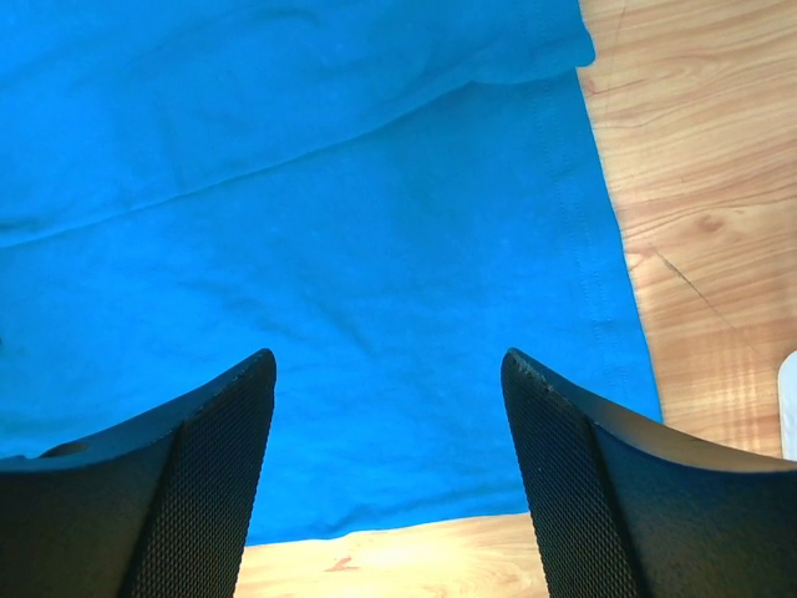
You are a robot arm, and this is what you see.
Question: Could you work out how far sideways the hand must move to line up with the blue cloth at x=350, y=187?
Answer: Left: 1.9 centimeters

Question: how much further forward from the fingertips to the blue cloth
Answer: 10.5 centimeters

